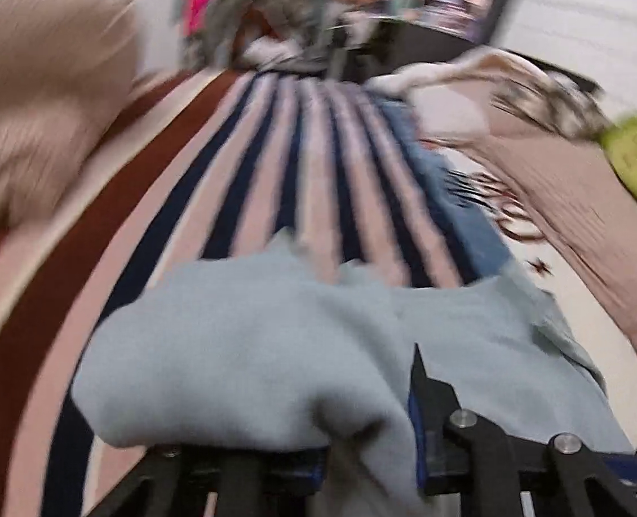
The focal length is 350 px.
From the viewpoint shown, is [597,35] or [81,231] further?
[597,35]

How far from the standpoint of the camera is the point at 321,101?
0.85 metres

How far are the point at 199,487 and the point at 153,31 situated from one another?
3139 millimetres

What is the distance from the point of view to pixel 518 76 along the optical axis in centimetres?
66.1

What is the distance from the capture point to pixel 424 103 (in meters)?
0.80

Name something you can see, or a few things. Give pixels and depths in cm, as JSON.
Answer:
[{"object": "sweatshirt", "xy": [257, 346], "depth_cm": 8.1}]

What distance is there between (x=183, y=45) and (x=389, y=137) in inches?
91.57

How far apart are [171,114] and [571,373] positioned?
79.6cm

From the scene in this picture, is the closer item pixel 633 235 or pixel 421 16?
pixel 633 235

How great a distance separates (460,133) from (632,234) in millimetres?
431

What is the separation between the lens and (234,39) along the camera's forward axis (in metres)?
1.52

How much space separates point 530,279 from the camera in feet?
1.17

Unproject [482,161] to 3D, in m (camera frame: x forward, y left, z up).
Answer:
(0.626, -0.327, 0.201)

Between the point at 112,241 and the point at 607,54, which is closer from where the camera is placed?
the point at 112,241

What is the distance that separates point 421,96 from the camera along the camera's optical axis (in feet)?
2.74

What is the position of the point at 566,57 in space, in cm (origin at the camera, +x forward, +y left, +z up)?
(74.5, -75.8, 65.9)

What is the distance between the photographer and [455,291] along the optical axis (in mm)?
310

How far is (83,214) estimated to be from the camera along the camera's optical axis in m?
0.34
